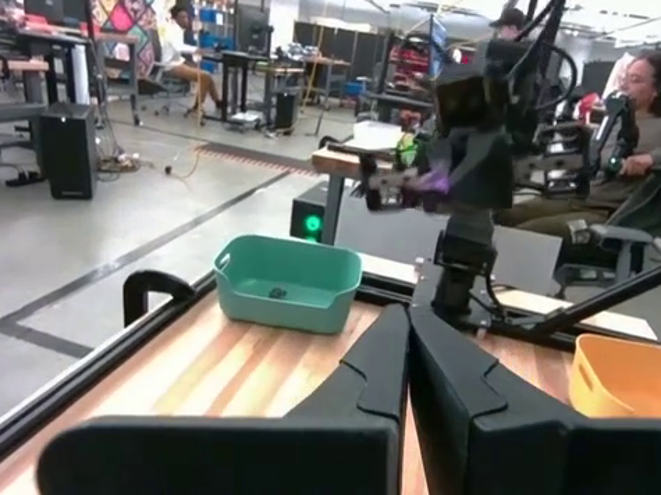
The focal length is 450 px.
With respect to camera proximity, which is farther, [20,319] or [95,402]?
[20,319]

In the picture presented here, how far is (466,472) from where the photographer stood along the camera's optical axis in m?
0.061

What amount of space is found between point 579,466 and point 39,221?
3.441 metres

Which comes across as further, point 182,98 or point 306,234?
point 182,98

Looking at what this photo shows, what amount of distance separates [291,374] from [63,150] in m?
3.350

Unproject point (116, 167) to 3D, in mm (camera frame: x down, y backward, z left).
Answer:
(-692, -4061, 1843)

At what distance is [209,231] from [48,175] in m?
1.237

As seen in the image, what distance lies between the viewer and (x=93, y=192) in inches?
135.22

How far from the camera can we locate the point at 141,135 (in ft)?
16.807

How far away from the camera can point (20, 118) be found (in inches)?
131.76

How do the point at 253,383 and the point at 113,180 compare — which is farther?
the point at 113,180

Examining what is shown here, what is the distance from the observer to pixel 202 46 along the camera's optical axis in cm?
548.6

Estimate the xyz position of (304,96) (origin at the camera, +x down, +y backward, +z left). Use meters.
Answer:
(-1.884, -5.683, 0.319)

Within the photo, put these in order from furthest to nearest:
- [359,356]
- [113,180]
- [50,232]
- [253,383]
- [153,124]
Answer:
[153,124], [113,180], [50,232], [253,383], [359,356]

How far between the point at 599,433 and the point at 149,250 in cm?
292.7

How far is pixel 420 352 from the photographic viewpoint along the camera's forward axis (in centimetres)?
8.1

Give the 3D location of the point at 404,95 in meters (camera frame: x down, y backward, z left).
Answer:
(-1.078, -3.161, -0.525)

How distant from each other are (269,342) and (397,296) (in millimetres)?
233

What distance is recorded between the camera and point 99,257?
8.518 ft

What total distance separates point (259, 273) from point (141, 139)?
482.7cm

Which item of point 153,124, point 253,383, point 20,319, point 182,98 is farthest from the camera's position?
point 182,98

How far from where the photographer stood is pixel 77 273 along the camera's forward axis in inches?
95.49

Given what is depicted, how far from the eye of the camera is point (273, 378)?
0.546m
